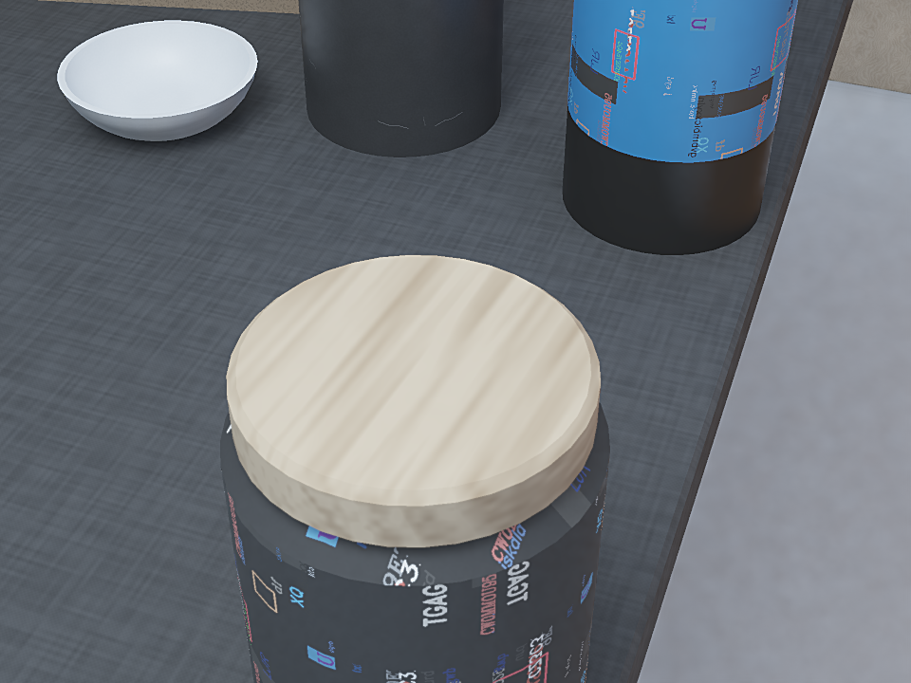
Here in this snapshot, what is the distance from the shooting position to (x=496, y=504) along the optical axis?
0.247 m

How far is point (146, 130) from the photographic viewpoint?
1.749ft

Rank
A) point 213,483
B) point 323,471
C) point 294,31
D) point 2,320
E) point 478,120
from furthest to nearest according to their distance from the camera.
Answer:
point 294,31, point 478,120, point 2,320, point 213,483, point 323,471

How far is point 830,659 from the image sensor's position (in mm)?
1170

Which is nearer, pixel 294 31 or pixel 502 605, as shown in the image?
pixel 502 605

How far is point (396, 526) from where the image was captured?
0.246 meters

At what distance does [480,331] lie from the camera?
27.6 centimetres

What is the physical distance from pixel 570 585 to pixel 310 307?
77 millimetres

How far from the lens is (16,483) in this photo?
411mm

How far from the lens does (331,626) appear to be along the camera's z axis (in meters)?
0.264

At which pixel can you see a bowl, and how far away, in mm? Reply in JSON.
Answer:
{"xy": [158, 78], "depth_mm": 586}

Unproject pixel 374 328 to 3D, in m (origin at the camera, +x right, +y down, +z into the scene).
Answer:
(-0.016, -0.003, 0.277)

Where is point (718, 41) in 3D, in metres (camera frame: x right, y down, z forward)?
(0.085, -0.097, 0.444)

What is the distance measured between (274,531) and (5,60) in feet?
1.372

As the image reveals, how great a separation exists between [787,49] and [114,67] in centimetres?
28.1

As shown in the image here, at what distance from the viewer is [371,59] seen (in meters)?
0.522

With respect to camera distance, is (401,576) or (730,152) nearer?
(401,576)

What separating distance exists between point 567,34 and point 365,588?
424 mm
